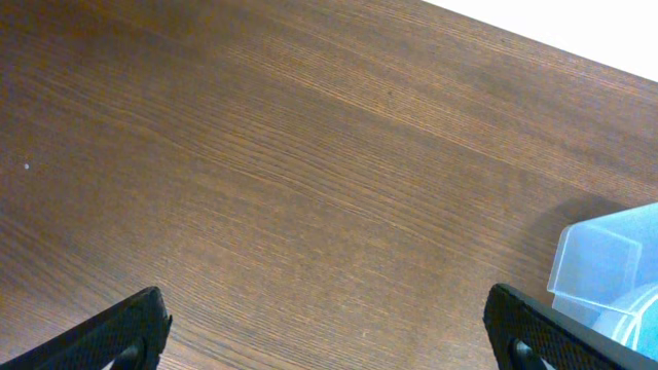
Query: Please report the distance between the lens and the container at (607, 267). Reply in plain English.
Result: The range from the camera to the container at (607, 267) is 0.307 m.
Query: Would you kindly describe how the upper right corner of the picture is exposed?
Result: The upper right corner is very bright and looks plain white, with no visible detail.
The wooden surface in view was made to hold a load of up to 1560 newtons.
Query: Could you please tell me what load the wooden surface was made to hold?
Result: The wooden surface was made to hold a load of up to 1560 newtons.
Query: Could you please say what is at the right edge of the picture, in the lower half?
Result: It is a light blue, translucent plastic-looking object with angular sides and a curved rim.
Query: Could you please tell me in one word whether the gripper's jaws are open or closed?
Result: Open
